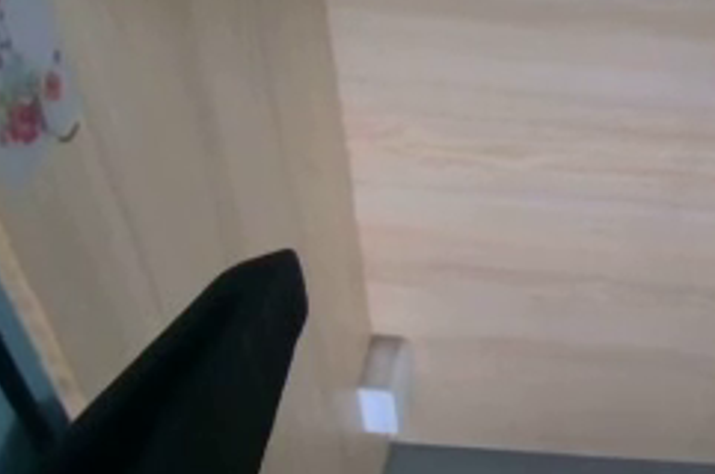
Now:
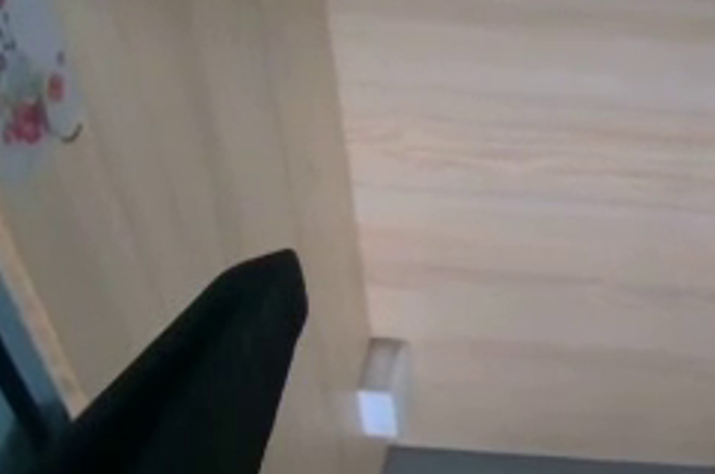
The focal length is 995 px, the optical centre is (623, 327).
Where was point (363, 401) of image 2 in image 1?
[364, 399]
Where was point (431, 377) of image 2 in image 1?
[433, 375]
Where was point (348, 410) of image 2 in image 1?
[349, 408]
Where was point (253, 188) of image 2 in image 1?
[254, 185]
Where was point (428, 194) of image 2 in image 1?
[430, 191]
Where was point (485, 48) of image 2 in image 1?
[486, 45]
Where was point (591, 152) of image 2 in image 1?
[593, 149]
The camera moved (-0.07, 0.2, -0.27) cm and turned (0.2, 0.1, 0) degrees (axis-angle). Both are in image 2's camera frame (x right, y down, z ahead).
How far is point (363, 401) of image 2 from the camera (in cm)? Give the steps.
Same point in image 1: (364, 399)
Lens distortion: small
Corrected for the turn = (364, 399) rotated by (-0.2, -0.1, 0) degrees = (362, 403)
Disparity in y = 403 − 401 = 2 px, too small to triangulate
Depth by eye ≈ 111.4 cm
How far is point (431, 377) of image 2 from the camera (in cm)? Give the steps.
Same point in image 1: (433, 375)
Lens distortion: small
Corrected for the turn = (433, 375) rotated by (-0.2, -0.1, 0) degrees = (431, 378)
Disparity in y = 378 − 377 = 1 px, too small to triangulate
Depth by eye ≈ 122.6 cm
